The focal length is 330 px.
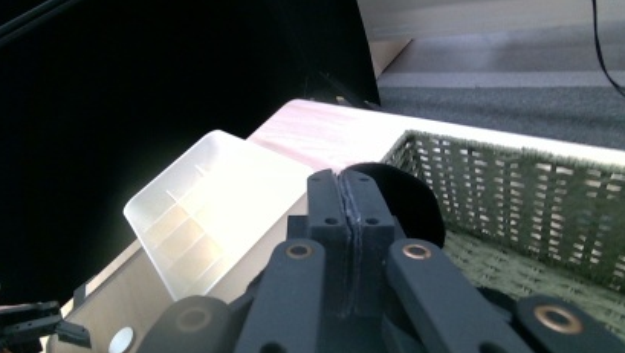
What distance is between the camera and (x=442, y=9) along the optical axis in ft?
4.577

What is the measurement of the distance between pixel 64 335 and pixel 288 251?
420mm

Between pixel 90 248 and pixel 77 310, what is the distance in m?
0.900

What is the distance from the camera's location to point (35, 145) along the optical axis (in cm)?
106.6

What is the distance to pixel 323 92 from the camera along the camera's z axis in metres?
1.662

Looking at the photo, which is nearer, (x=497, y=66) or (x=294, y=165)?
(x=294, y=165)

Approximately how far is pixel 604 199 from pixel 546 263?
0.090m

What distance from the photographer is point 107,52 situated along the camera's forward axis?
113.2 cm

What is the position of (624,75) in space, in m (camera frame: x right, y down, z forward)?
(1.123, -0.363, 1.205)

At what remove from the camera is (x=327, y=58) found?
4.986 feet

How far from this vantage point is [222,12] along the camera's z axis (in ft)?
4.456

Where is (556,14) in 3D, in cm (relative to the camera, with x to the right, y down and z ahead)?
(84.9, -56.3, 115.5)

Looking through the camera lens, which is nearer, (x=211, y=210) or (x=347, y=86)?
(x=211, y=210)

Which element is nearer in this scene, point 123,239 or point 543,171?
point 543,171

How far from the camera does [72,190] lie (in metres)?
1.169

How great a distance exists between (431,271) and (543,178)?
0.693 ft

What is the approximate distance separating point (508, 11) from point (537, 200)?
51.77 inches

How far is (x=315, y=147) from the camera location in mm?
544

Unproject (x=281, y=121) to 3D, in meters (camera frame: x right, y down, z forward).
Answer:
(-0.060, -0.108, 0.652)

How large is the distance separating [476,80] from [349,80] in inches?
23.33

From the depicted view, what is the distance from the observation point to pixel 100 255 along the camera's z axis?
1.291 meters

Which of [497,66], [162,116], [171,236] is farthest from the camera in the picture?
[497,66]

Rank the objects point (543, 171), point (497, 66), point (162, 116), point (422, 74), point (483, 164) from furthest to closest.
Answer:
point (422, 74) → point (497, 66) → point (162, 116) → point (483, 164) → point (543, 171)
